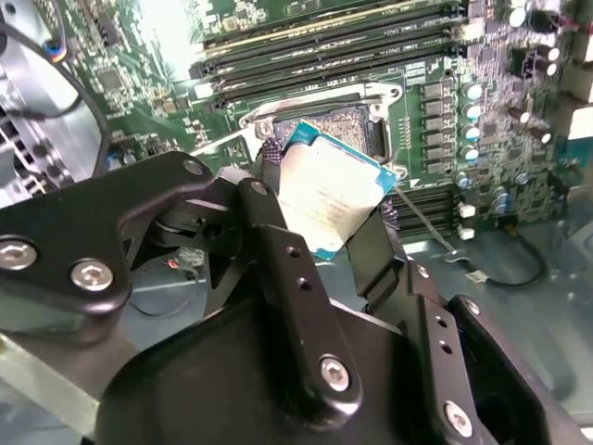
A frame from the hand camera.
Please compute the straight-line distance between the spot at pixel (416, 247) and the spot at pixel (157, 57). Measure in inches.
8.8
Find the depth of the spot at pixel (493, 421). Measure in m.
0.088
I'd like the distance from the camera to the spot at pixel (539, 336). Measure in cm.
20.4
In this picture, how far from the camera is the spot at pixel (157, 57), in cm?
21.6
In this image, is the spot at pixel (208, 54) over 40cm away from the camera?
no
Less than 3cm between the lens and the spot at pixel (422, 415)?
no
